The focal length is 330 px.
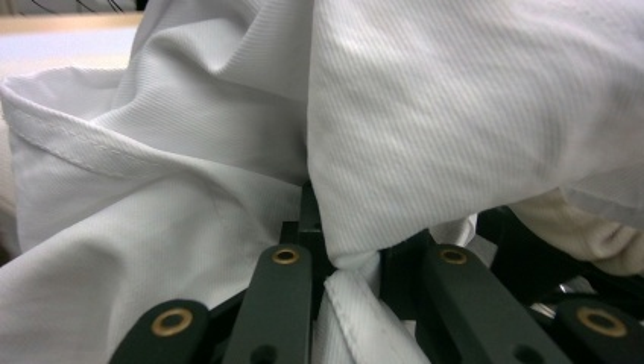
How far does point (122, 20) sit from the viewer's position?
0.52 metres

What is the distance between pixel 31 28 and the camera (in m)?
0.41

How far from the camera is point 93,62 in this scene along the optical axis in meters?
0.40

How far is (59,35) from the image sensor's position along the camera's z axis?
424 millimetres

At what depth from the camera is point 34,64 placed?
0.36 metres

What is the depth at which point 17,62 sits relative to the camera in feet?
1.15
